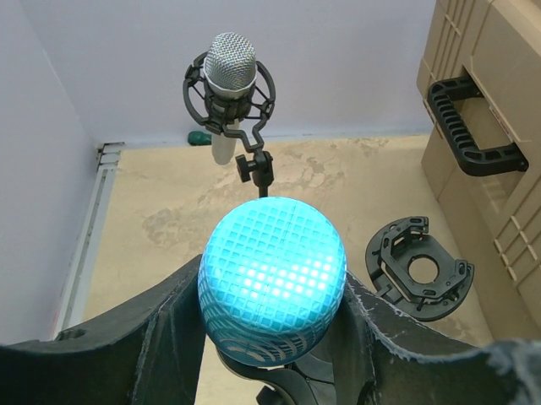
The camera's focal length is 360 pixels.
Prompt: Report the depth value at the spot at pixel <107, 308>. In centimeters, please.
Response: Around 56.0 cm

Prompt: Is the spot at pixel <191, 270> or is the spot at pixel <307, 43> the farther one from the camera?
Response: The spot at pixel <307, 43>

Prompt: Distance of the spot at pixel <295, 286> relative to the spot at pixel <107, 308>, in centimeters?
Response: Around 55.3 cm

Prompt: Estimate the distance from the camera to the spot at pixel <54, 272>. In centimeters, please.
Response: Around 60.3 cm

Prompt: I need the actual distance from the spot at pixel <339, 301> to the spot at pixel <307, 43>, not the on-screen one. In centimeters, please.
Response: Around 62.8 cm

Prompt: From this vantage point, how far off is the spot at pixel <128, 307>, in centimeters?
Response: Around 9.2 cm

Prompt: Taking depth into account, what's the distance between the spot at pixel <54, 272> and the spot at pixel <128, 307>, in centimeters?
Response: Around 60.7 cm

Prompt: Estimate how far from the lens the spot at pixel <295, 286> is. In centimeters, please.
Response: Around 8.8 cm

